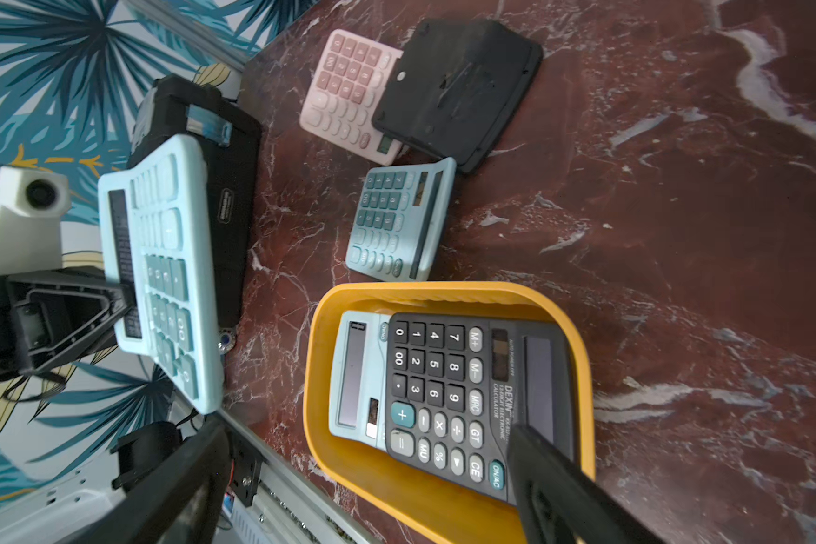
To open up the sideways distance to the black calculator at [448, 395], should the arm shift right or left as seen by the wrist camera?

Left.

Should the gripper head left in the camera's view if it wants to get sideways closer to the black calculator at [448, 395]?

No.

Scanning this photo from bottom to top, which do you reach first, the light blue calculator at [356, 370] or the teal calculator at [397, 221]?

The light blue calculator.

